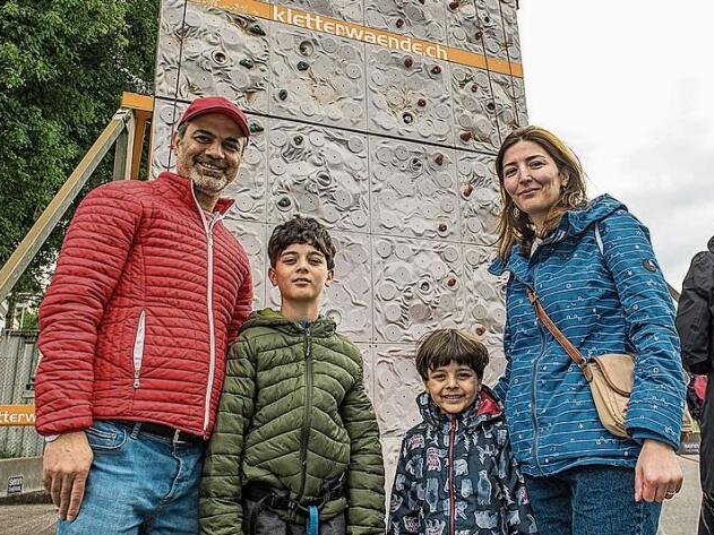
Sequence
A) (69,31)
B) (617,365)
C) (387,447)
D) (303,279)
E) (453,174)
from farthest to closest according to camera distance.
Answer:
(69,31)
(453,174)
(387,447)
(303,279)
(617,365)

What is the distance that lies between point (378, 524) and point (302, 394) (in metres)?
0.41

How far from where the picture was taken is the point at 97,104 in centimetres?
973

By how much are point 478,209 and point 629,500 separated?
104 inches

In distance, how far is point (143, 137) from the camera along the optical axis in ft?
11.9

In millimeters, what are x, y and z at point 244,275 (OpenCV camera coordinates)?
(-345, 24, 2073)

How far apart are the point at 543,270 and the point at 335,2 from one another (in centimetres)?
274

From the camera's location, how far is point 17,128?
8.36 metres

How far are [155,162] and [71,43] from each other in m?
6.87

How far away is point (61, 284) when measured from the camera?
161cm

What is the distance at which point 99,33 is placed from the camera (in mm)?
9205

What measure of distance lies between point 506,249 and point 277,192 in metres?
1.76

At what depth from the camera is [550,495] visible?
1.68 metres

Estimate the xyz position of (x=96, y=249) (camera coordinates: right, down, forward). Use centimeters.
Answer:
(-64, -4, 166)

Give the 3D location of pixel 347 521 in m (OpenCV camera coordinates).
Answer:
(-0.02, 0.69, 1.81)

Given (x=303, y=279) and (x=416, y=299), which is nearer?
(x=303, y=279)

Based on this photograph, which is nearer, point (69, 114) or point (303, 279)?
point (303, 279)

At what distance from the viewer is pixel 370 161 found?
379 cm

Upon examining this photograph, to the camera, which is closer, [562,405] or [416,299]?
[562,405]

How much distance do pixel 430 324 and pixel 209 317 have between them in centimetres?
204

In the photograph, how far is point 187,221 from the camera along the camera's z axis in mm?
1864

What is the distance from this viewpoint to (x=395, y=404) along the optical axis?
348 centimetres

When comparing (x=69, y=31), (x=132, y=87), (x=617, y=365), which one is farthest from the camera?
(x=132, y=87)
